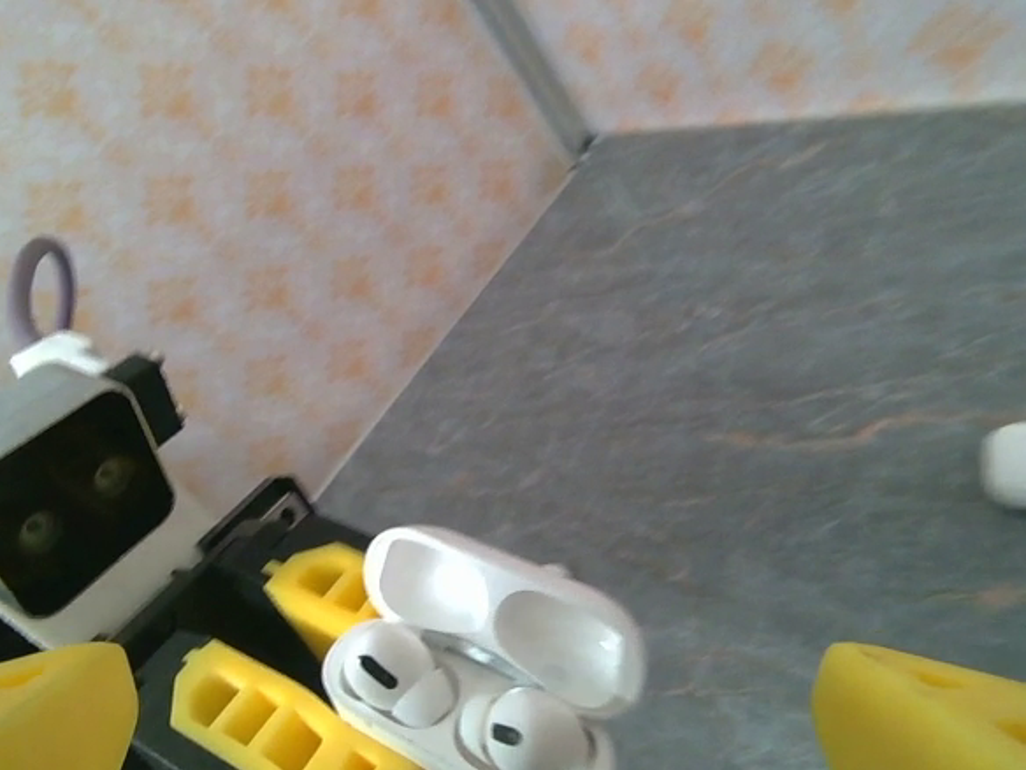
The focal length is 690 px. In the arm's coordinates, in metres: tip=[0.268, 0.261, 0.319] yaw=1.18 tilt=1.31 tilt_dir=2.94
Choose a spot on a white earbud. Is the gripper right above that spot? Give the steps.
White earbud: at (390, 672)
Where the gripper would land: (618, 767)
Error right in the image: about -0.031 m
Error up in the image: about 0.015 m
Image right, in the arm's axes = (cos(yaw), sin(yaw)) = (cos(1.18), sin(1.18)) = (0.381, 0.925)
Image up, in the arm's axes = (-sin(yaw), cos(yaw)) = (-0.925, 0.381)
Move = error right * image right + error up * image up = -0.031 * (0.381, 0.925) + 0.015 * (-0.925, 0.381) = (-0.026, -0.023) m
Target = tip + move = (0.268, 0.261) + (-0.026, -0.023) = (0.242, 0.238) m
Distance to move = sqrt((-0.026)^2 + (-0.023)^2) = 0.035 m
Lined up (within 0.02 m)? 0.035 >= 0.02, so no
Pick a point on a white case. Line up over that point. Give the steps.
White case: at (505, 623)
Where the gripper would land: (618, 767)
Error right in the image: about -0.010 m
Error up in the image: about 0.022 m
Image right, in the arm's axes = (cos(yaw), sin(yaw)) = (cos(1.18), sin(1.18)) = (0.381, 0.925)
Image up, in the arm's axes = (-sin(yaw), cos(yaw)) = (-0.925, 0.381)
Move = error right * image right + error up * image up = -0.010 * (0.381, 0.925) + 0.022 * (-0.925, 0.381) = (-0.024, -0.001) m
Target = tip + move = (0.268, 0.261) + (-0.024, -0.001) = (0.244, 0.260) m
Distance to move = sqrt((-0.024)^2 + (-0.001)^2) = 0.024 m
Lined up already (within 0.02 m)? 0.024 >= 0.02, so no
